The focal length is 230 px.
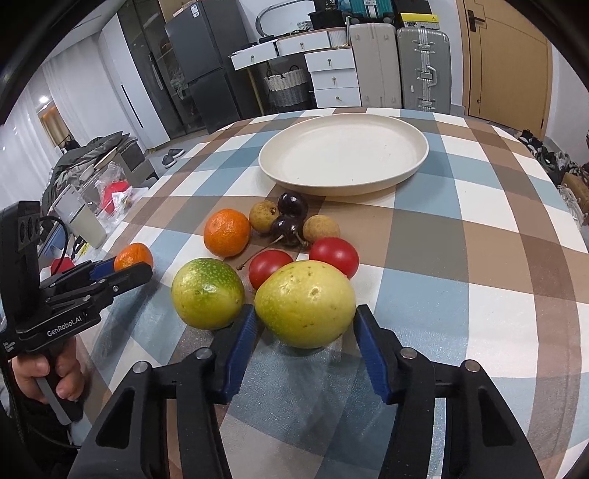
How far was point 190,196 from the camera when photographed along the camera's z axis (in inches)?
10.60

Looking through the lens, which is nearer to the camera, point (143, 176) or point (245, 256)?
point (245, 256)

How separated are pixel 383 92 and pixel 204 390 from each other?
1699 millimetres

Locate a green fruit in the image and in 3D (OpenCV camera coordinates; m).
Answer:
(207,293), at (-0.054, 0.021, 0.114)

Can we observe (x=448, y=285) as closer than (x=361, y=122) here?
Yes

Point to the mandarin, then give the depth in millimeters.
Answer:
(133, 256), 160 millimeters

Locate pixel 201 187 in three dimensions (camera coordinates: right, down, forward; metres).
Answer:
(-0.143, -0.092, 0.277)

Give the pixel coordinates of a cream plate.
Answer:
(331, 190)

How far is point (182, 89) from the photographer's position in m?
1.628

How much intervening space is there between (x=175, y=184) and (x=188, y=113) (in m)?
2.386

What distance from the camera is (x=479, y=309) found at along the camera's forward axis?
106 mm

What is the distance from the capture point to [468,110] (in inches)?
48.61

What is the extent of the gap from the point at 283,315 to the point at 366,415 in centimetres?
6.8

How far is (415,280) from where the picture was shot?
13.1cm

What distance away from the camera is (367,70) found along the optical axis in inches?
42.65

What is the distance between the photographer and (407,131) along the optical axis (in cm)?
21.8

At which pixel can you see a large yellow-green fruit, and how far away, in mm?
(306, 304), 96 mm

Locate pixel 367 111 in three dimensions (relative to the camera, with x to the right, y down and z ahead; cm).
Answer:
(10.8, -25.0, 32.7)

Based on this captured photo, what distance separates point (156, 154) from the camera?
2.346 meters

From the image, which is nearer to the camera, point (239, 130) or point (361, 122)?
point (361, 122)

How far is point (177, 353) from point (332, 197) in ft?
0.595
